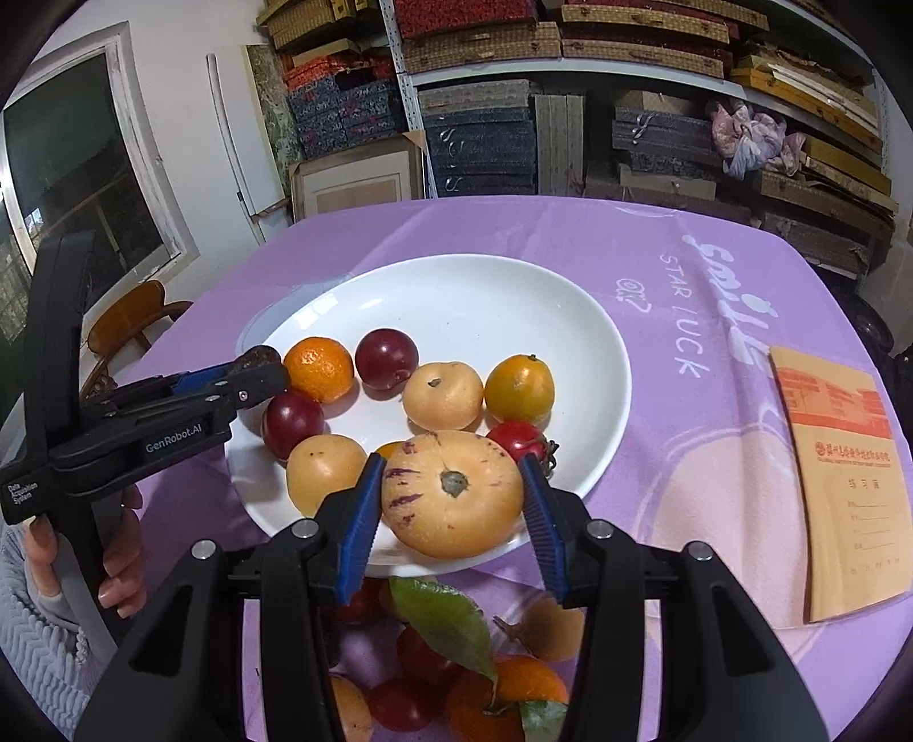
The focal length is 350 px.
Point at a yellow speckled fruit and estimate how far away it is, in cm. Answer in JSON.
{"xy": [521, 384], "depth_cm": 17.2}
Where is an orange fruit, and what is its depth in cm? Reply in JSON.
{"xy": [321, 369], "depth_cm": 20.1}
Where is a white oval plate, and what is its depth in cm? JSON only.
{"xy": [477, 310], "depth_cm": 27.4}
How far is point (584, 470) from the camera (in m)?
0.14
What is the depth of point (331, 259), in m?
0.44
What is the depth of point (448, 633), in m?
0.09
